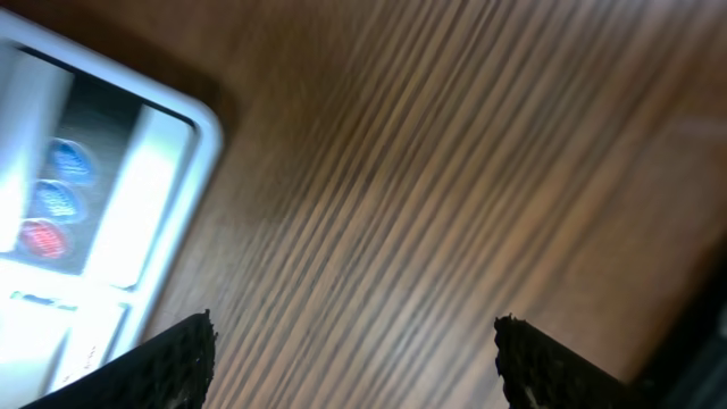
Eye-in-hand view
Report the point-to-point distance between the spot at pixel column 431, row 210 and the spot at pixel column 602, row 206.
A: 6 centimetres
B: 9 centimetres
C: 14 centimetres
B: 9 centimetres

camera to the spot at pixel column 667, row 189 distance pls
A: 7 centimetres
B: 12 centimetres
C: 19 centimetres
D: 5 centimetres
C: 19 centimetres

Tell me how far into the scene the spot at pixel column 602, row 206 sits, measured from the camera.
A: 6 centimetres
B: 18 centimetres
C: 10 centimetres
B: 18 centimetres

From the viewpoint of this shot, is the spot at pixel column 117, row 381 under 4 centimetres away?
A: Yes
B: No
B: No

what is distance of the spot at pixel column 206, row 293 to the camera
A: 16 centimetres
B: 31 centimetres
A: 16 centimetres

